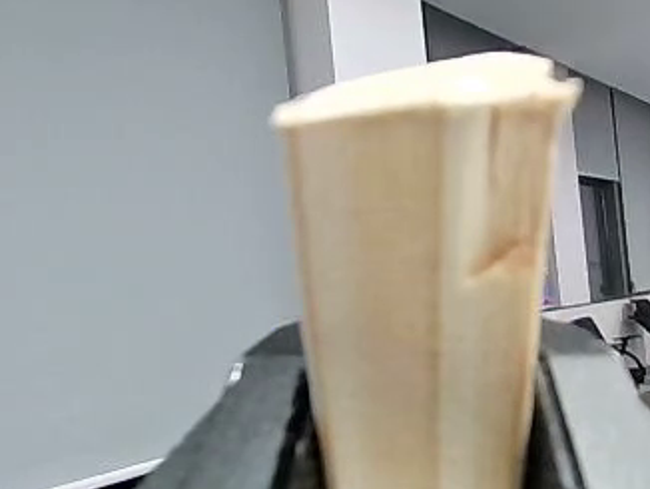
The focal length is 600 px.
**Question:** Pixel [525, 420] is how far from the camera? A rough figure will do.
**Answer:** Maybe 65 mm.

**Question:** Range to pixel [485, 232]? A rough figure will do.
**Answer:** Approximately 57 mm.

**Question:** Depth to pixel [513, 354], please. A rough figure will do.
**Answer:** The camera is 61 mm from pixel [513, 354].

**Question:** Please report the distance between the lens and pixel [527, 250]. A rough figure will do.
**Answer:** Depth: 58 mm.

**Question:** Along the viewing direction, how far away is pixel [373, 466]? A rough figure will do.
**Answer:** Depth: 67 mm.

